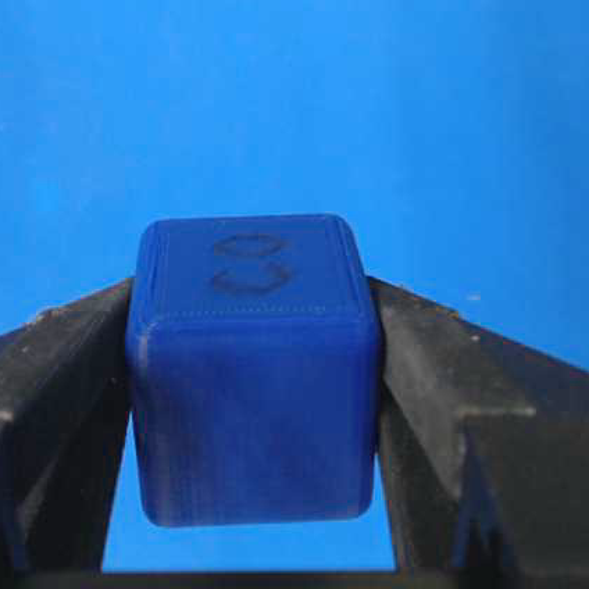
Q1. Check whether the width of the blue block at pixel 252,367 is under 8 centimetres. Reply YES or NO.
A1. YES

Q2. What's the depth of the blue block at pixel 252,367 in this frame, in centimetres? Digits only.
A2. 12.2

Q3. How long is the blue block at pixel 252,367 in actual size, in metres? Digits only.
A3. 0.048

